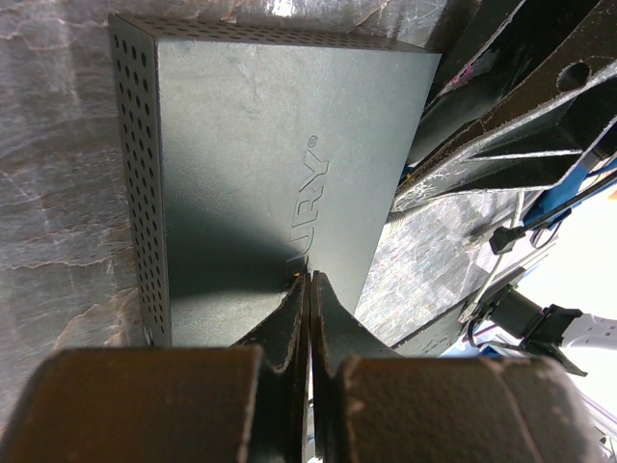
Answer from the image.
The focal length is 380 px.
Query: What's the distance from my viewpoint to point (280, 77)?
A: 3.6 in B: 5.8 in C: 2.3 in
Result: A
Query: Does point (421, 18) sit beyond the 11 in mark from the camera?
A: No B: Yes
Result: A
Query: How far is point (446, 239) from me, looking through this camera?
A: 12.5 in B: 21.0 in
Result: A
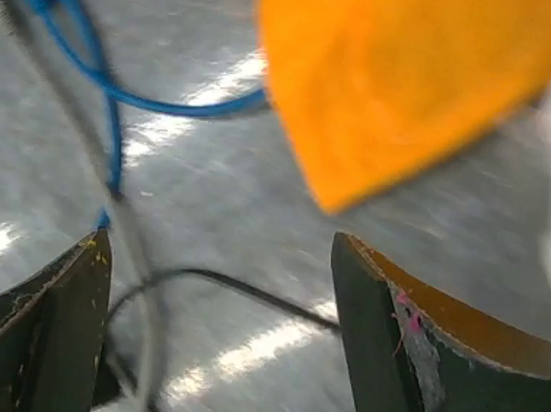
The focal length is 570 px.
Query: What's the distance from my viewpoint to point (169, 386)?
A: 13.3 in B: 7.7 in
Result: A
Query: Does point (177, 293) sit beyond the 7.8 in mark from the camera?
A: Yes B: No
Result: A
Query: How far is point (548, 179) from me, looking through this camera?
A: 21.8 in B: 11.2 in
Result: B
